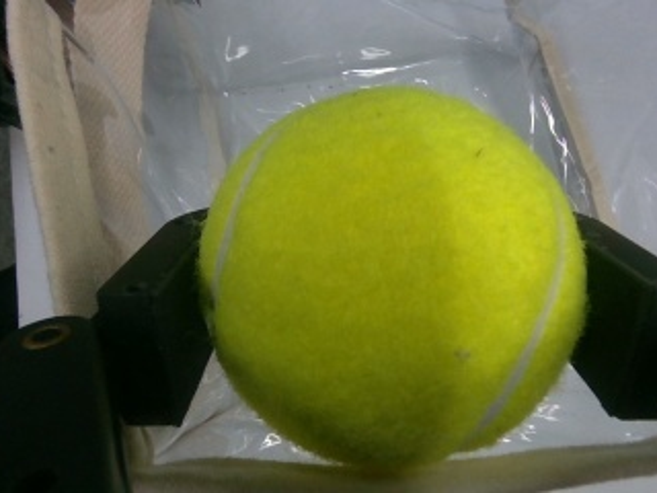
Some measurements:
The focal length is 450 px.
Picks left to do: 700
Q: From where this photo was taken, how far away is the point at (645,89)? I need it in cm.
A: 30.1 centimetres
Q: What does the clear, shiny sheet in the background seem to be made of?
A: Transparent plastic
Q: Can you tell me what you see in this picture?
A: A bright yellow-green tennis ball is held between two black gripper fingers above clear plastic with beige fabric edging.
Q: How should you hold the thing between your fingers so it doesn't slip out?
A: With a firm, even squeeze
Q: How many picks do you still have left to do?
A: I have 700 picks left to do.
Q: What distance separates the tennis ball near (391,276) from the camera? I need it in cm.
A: 6.7 centimetres
